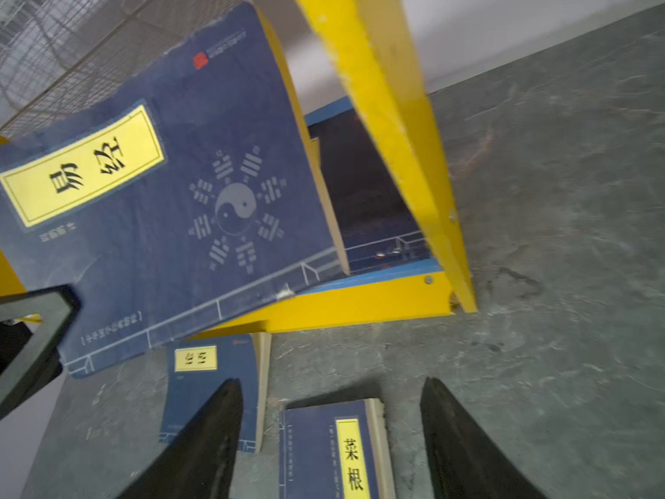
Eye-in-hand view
<question>Trimming one side off the image so that the navy book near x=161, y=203 is cut out, which side goes, the right or left?</question>
<answer>left</answer>
<question>Which side of the frame should the arm head for if it wants to avoid the navy book: right or left?</question>
<answer>right</answer>
